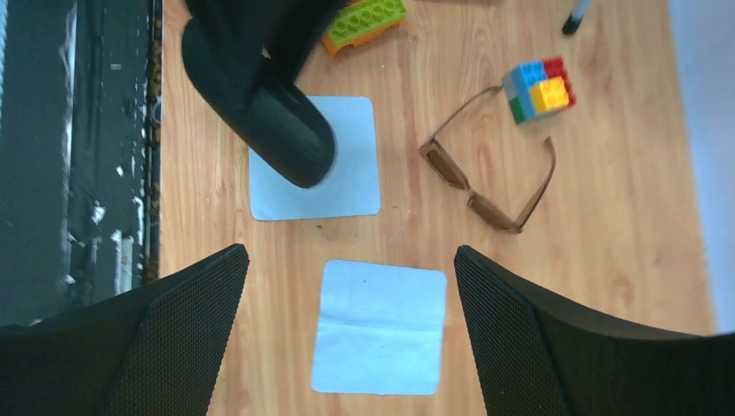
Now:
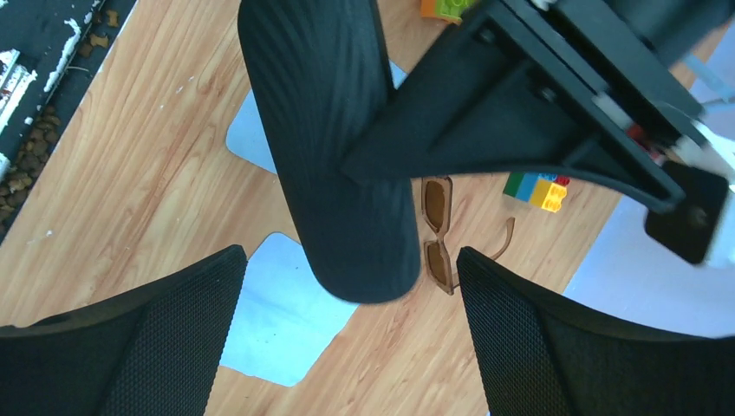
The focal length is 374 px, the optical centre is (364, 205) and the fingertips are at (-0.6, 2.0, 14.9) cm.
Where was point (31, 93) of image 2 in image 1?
[135, 250]
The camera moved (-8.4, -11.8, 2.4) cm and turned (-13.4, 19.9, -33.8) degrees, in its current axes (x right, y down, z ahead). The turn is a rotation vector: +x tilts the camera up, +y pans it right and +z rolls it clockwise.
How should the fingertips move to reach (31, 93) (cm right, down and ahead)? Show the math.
Same point in image 1: (135, 250)
Lens distortion: small
With the camera's turn undone = (135, 250) rotated by (13.4, -19.9, 33.8) degrees = (-65, -76)
Shift in y = -76 - 93 = -169 px
Pixels from centre = -76 - 205 = -281 px
Depth = (focal length * move down - pixels from centre * move ahead) / shift = (374 * (-11.8) - (-281) * 2.4) / (-169) = (-4413.2 - (-674.4)) / (-169) = -3738.8 / (-169) = 22.1 cm
Right of the camera: about -19.9 cm
Down from the camera: about -6.7 cm
From the fingertips = (right, down, depth) - fingertips = (-19.9, -6.7, 22.1) - (-0.6, 2.0, 14.9) = (-19.3, -8.7, 7.2) cm
Between the fingers? no
